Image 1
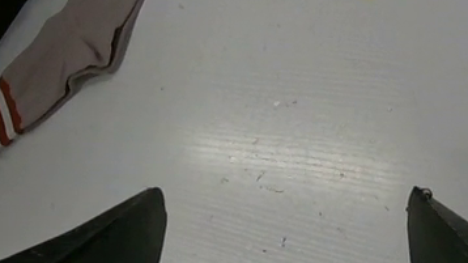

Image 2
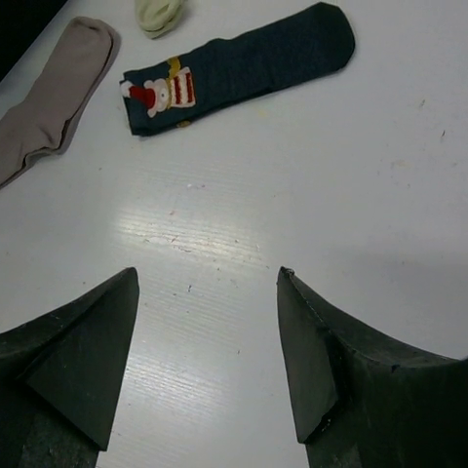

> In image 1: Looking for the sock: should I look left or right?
Left.
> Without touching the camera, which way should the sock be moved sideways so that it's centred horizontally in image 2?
Left.
